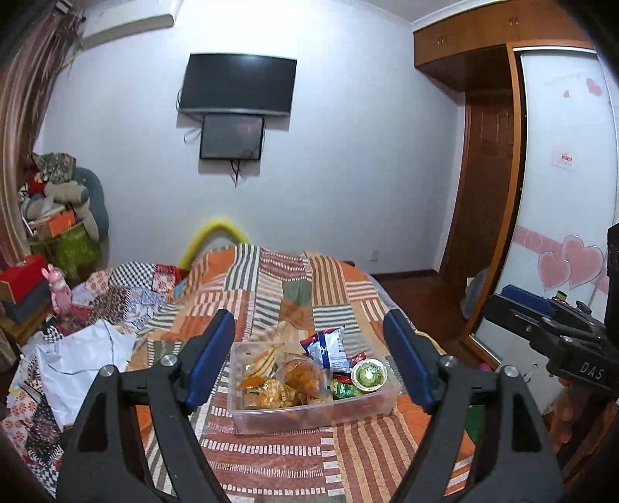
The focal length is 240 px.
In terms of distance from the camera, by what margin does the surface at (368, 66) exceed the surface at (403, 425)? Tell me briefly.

That's about 1.11 m.

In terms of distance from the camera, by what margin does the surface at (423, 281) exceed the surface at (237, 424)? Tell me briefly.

That's about 1.96 m.

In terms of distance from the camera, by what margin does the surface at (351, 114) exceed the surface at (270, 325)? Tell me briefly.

That's about 0.90 m.

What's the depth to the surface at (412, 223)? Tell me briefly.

The surface at (412, 223) sits about 2.03 m away.

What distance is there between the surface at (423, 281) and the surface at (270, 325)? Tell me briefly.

Approximately 2.03 m.

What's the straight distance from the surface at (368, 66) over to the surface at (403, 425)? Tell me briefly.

It's about 2.06 m.

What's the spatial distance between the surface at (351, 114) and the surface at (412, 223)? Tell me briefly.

roughly 1.10 m

